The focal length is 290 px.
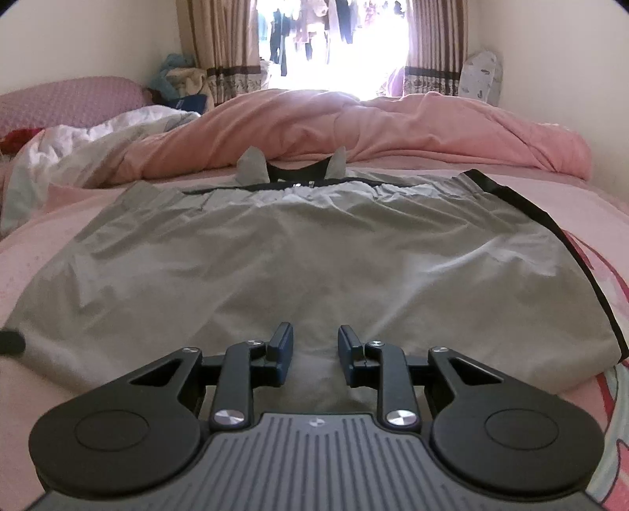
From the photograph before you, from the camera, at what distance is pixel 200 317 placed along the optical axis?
0.18m

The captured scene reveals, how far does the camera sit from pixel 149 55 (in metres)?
1.72

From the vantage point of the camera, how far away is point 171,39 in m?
1.84

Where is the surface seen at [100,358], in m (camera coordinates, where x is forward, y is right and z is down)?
(0.141, -0.137, 0.060)

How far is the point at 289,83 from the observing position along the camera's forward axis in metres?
2.67

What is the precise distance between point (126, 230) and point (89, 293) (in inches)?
4.49

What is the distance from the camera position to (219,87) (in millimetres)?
1882

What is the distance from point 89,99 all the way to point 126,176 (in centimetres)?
117.1

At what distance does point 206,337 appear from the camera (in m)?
0.17

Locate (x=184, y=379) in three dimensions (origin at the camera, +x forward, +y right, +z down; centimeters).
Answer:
(6.8, -3.5, 3.1)

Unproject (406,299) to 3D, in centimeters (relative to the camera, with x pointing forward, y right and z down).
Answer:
(17.3, 5.5, 2.2)

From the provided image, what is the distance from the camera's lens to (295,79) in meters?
2.71

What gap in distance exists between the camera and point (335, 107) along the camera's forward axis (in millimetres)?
640

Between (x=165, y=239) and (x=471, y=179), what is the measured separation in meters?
0.34

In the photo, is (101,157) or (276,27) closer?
(101,157)

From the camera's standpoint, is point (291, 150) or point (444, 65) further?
point (444, 65)

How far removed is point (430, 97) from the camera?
2.282 ft

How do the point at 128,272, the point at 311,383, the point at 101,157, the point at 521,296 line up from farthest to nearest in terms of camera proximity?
1. the point at 101,157
2. the point at 128,272
3. the point at 521,296
4. the point at 311,383

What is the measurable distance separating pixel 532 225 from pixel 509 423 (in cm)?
25.4

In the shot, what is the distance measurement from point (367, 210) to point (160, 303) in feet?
0.60

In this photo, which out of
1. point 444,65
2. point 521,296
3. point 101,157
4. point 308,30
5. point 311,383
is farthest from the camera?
point 308,30

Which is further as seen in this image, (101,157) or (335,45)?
(335,45)

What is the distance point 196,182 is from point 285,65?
9.529ft
